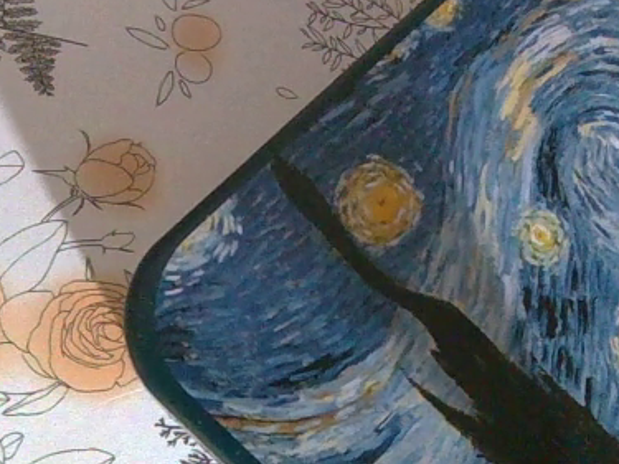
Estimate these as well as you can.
**Distance of the blue tin @ (535, 210) from the lens in cm? Roughly is fine.**
10 cm.

**Could you check which is nearer to the camera, the spot at (264, 108) or the spot at (314, 180)?**
The spot at (314, 180).

**In this picture, how far from the camera is the spot at (200, 241) in cm? Roughly is fine.**
9 cm.

**The spot at (264, 108) from the blue tin @ (535, 210), distance in cm? Roughly is fine.**
9 cm.

**Camera distance of the spot at (433, 195) in cm? Roughly is fine.**
10 cm.

**Does the spot at (314, 0) lie beyond 9 cm of the camera? (yes/no)**
Yes.

**What's the camera's distance to the spot at (469, 220) in cm? Roughly is fine.**
10 cm.

**What's the camera depth reading for the spot at (608, 377) in cm? Roughly is fine.**
10 cm.

